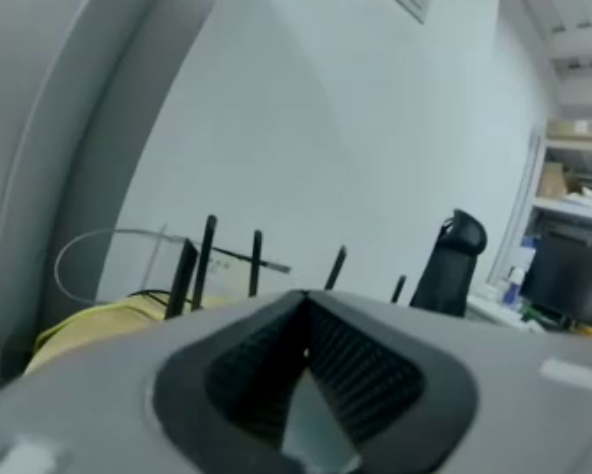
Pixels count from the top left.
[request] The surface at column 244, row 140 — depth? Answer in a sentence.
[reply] The camera is 492 mm from the surface at column 244, row 140.
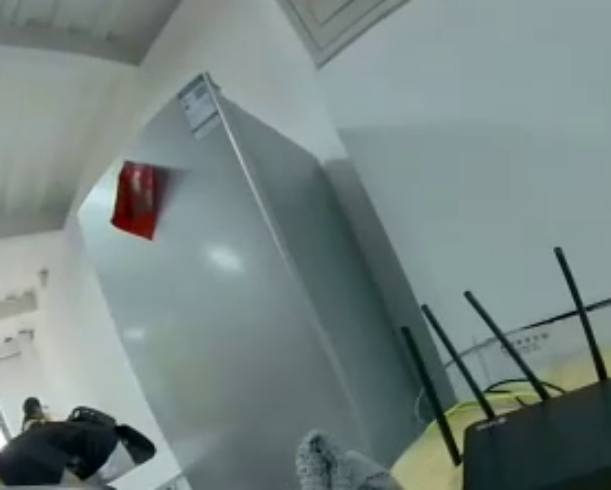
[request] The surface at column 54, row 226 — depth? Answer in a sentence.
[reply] The camera is 2457 mm from the surface at column 54, row 226.
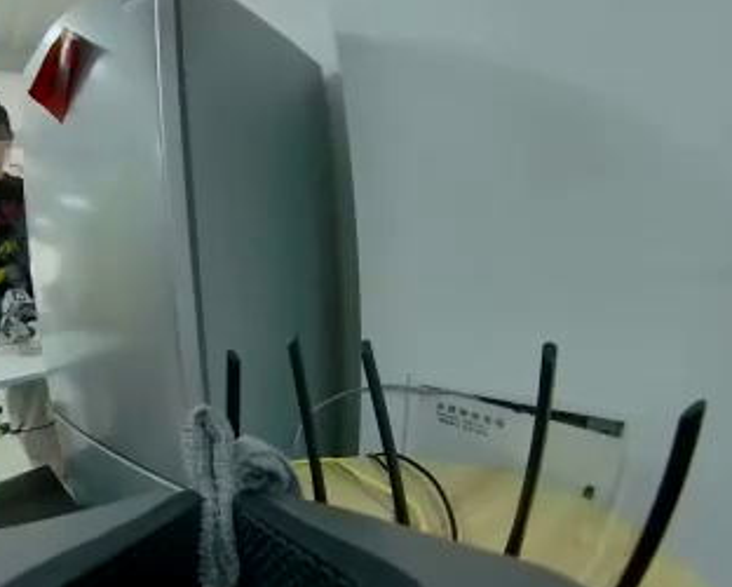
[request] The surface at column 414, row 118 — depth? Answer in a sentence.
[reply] The camera is 507 mm from the surface at column 414, row 118.
